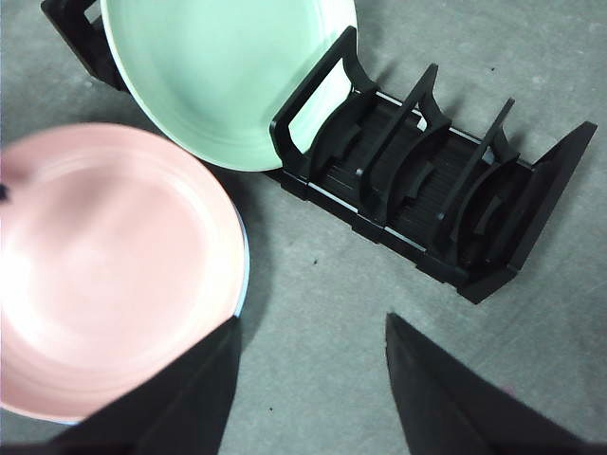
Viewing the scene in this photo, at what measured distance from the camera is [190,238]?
33.5 cm

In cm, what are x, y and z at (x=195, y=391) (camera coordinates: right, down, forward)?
(-2.3, 3.4, 8.7)

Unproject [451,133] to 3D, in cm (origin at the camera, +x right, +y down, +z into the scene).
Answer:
(11.4, -7.5, 34.6)

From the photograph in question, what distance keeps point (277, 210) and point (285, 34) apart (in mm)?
140

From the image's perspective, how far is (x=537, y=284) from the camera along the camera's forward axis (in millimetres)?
313

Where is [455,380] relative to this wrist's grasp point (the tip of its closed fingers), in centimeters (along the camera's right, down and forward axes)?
(2.7, 0.0, -4.0)

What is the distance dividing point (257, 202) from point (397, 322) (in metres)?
0.251

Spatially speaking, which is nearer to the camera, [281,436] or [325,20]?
[281,436]

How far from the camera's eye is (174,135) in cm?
27.8

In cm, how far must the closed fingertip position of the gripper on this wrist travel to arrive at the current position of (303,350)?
19.2

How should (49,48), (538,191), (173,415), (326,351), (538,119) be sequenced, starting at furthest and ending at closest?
(49,48)
(538,119)
(326,351)
(538,191)
(173,415)

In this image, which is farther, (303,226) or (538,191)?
(303,226)

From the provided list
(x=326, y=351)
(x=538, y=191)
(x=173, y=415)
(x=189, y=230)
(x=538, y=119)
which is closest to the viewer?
(x=173, y=415)

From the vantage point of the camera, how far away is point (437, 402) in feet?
0.268

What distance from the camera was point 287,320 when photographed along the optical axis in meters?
0.314

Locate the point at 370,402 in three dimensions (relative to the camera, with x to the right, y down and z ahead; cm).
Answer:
(4.0, 12.0, 29.1)

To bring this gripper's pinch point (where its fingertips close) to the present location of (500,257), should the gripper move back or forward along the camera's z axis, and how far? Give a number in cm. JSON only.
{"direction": "forward", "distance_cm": 13.7}

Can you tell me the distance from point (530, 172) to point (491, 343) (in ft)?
0.419

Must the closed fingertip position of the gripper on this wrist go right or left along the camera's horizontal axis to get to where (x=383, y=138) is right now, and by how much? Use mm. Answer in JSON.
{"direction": "right", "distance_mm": 46}

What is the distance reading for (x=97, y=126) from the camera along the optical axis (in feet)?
1.051

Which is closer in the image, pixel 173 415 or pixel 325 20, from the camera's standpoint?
pixel 173 415

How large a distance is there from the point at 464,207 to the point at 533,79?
160mm

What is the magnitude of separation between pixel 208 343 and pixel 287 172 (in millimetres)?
239

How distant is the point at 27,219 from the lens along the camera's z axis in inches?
12.79

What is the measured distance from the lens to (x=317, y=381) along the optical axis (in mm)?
298

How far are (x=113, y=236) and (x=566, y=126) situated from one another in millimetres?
381

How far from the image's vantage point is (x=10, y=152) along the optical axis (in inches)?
12.30
